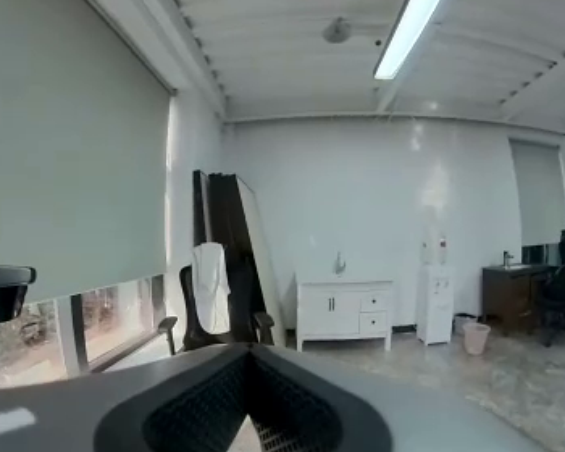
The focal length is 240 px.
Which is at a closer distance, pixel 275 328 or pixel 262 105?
pixel 275 328

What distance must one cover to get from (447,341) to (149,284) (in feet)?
10.393

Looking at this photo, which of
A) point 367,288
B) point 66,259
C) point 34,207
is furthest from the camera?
point 367,288

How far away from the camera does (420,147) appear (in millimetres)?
2976

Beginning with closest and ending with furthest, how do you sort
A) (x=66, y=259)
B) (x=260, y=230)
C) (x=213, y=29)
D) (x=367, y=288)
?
1. (x=66, y=259)
2. (x=213, y=29)
3. (x=367, y=288)
4. (x=260, y=230)

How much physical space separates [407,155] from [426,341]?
2239 mm

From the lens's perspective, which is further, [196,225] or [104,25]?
[196,225]

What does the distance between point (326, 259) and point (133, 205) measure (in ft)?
7.242

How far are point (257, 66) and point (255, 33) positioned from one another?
0.473 m

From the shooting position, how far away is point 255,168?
3.043 m

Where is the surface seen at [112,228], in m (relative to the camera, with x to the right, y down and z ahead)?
(-1.033, 0.017, 1.272)

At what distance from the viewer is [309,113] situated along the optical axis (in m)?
2.880

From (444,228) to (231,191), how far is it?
8.818ft

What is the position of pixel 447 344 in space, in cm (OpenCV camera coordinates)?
(185.7, 129.7, 233.1)

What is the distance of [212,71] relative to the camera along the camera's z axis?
221.8 centimetres

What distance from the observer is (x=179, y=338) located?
1.877 meters

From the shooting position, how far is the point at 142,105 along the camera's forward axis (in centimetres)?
156.0

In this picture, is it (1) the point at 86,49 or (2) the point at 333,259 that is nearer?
(1) the point at 86,49

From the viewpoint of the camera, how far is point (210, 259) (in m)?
1.652

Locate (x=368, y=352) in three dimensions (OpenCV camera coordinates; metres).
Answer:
(0.925, 1.317, 2.357)

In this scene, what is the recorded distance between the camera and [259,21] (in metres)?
1.627

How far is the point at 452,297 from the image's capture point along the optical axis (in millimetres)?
2407

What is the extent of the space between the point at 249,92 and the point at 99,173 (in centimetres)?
212.9
